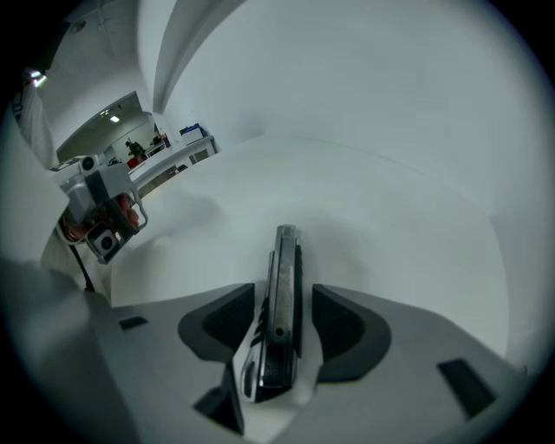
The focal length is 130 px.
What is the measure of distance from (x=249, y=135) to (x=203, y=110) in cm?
52.4

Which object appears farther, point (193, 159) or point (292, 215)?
point (193, 159)

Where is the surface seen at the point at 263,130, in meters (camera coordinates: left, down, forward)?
(0.070, -0.381, 0.491)

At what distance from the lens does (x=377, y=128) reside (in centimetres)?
23.6

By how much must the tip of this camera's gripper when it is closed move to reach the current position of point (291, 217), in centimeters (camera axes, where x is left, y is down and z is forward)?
(-2.3, -5.7, 6.9)

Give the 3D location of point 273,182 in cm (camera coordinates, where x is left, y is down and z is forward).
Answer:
(1.1, -7.0, 23.7)

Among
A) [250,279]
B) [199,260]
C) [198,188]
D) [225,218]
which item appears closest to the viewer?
[250,279]

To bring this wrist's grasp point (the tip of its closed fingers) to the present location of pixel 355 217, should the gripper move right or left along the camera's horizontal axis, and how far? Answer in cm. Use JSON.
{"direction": "right", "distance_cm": 10.9}

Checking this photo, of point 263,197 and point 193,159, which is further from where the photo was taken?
point 193,159

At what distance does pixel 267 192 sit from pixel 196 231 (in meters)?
0.131

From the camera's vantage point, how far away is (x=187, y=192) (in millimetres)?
264

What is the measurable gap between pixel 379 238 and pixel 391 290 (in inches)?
2.49

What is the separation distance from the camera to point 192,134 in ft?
2.383

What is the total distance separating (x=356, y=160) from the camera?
10.41 inches

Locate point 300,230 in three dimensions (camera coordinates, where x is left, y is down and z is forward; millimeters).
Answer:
(-26, 12, 159)

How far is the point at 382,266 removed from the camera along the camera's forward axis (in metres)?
0.114

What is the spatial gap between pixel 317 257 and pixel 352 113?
0.365 metres

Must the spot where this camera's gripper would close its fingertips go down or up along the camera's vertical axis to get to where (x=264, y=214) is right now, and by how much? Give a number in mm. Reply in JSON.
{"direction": "up", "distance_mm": 61}

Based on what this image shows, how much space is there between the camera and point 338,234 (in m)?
0.148

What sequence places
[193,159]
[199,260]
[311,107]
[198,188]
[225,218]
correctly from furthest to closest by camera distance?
1. [193,159]
2. [311,107]
3. [198,188]
4. [225,218]
5. [199,260]

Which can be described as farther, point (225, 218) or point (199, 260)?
point (225, 218)

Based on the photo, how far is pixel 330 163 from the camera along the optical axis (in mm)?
263

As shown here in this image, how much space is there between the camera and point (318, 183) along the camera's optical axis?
0.219m

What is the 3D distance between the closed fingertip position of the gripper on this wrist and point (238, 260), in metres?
0.056

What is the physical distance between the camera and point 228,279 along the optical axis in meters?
0.130

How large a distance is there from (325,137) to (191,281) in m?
0.465

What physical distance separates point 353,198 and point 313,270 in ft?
0.429
